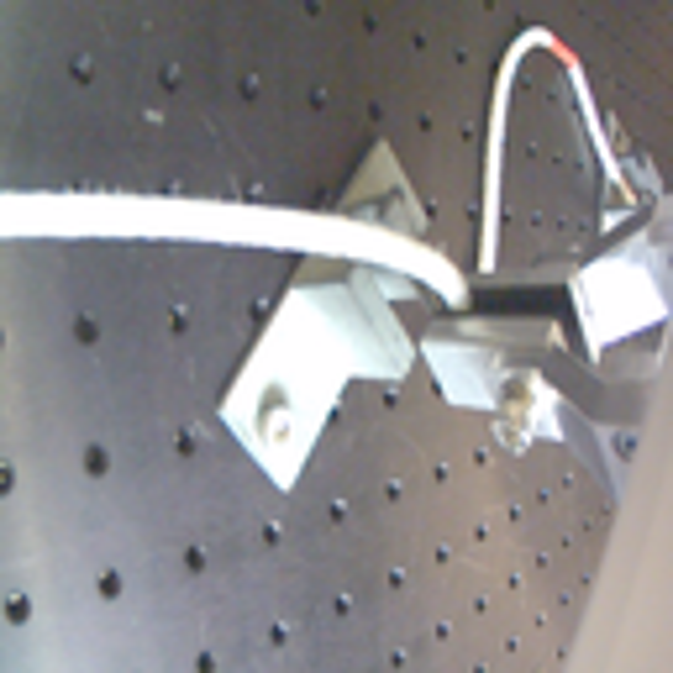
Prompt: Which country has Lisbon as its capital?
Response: Portugal

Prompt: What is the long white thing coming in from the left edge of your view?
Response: A thick white cable or tube

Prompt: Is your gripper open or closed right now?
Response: I can't tell, because no gripper fingers can be clearly made out in this view.

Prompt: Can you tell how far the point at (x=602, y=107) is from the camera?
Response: 12.0 in

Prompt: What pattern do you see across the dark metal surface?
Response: It has rows of small round holes laid out in a regular grid.

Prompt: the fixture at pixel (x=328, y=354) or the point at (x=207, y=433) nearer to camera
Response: the point at (x=207, y=433)

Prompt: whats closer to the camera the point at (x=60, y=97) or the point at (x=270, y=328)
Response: the point at (x=60, y=97)

